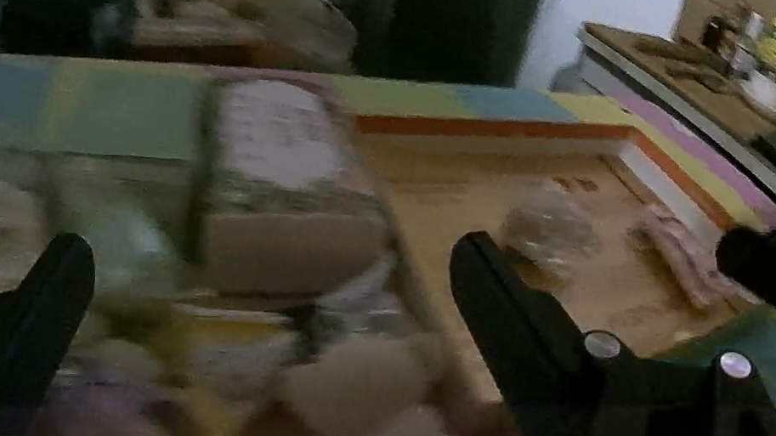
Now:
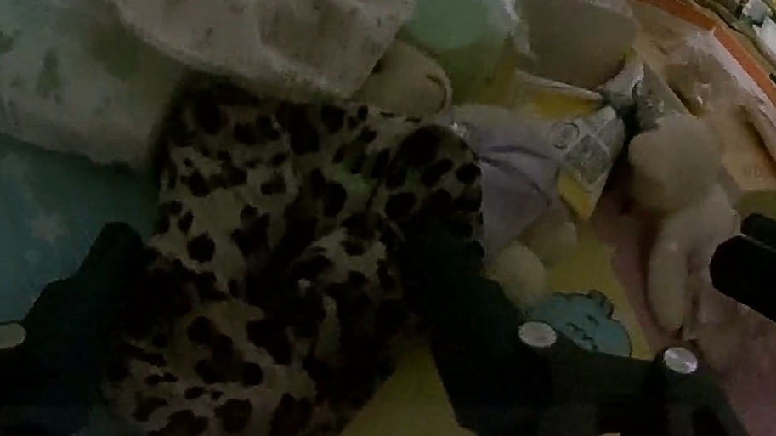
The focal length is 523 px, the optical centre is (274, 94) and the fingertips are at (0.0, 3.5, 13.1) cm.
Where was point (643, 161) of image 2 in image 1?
[293, 392]
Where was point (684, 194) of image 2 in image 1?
[353, 424]
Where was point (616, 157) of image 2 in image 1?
[273, 385]
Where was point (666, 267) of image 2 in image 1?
out of view
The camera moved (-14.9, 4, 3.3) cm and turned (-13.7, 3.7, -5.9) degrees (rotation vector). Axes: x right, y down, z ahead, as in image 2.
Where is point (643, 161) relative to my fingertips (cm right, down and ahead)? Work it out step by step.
In image 1: (293, 392)
Lens distortion: too large to triangulate
Estimated depth: about 15.1 cm
Right of the camera: about 13.2 cm
Down from the camera: about 2.4 cm
From the fingertips = (right, down, depth) - fingertips = (13.2, 2.4, 15.1) - (0.0, 3.5, 13.1) = (13.2, -1.1, 2.0) cm
Between the fingers? no
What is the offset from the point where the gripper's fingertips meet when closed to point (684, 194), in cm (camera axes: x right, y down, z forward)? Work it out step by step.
In image 1: (353, 424)
Lens distortion: too large to triangulate
Estimated depth: about 14.6 cm
Right of the camera: about 15.1 cm
Down from the camera: about 3.7 cm
From the fingertips = (right, down, depth) - fingertips = (15.1, 3.7, 14.6) - (0.0, 3.5, 13.1) = (15.1, 0.2, 1.5) cm
Between the fingers? no
